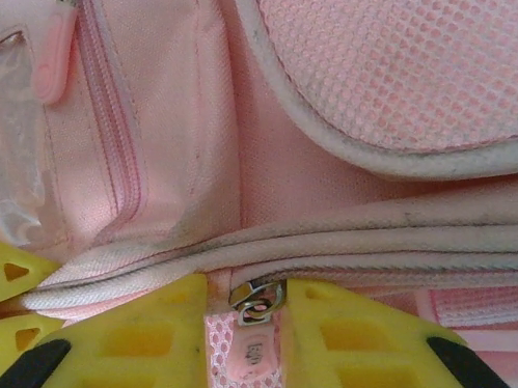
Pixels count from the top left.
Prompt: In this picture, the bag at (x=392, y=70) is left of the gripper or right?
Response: Right.

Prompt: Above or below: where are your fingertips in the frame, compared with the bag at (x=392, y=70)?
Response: Below.

